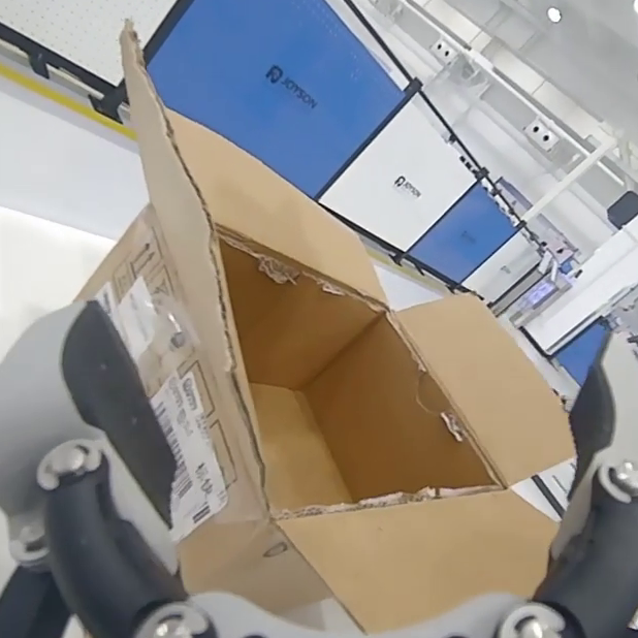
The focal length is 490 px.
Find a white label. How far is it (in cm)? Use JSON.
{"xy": [200, 485], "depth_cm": 23.7}
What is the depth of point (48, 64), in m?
2.063
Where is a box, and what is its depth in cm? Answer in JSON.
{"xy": [351, 444], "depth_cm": 55.8}
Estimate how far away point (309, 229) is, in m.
0.528
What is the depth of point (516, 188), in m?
7.477
